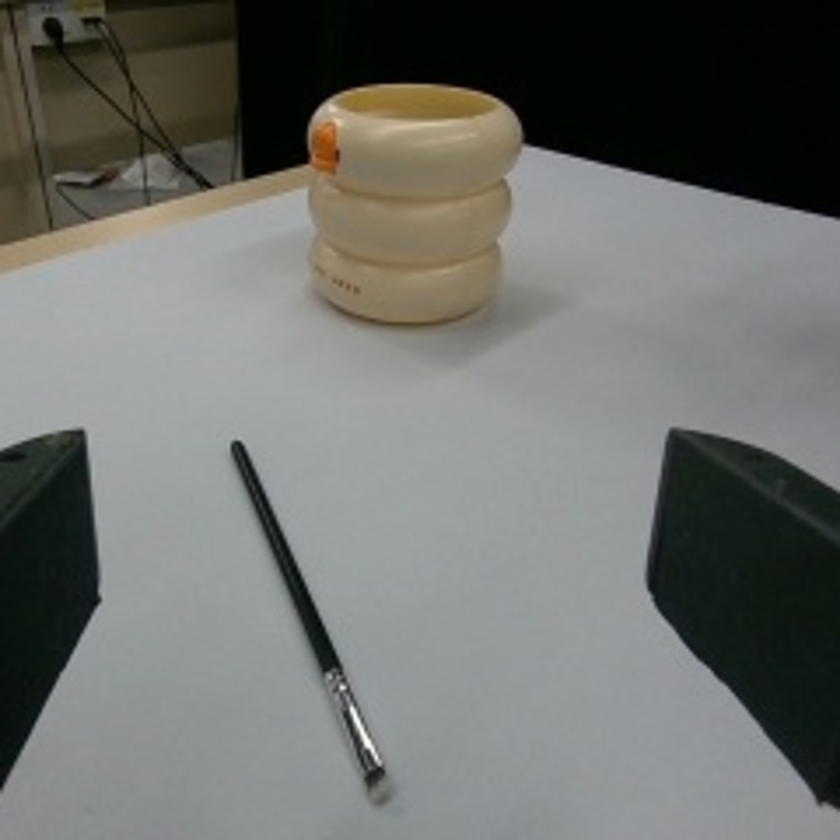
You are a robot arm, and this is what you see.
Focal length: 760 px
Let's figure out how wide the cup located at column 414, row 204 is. 9.6 cm
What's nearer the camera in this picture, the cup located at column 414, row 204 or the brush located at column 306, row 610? the brush
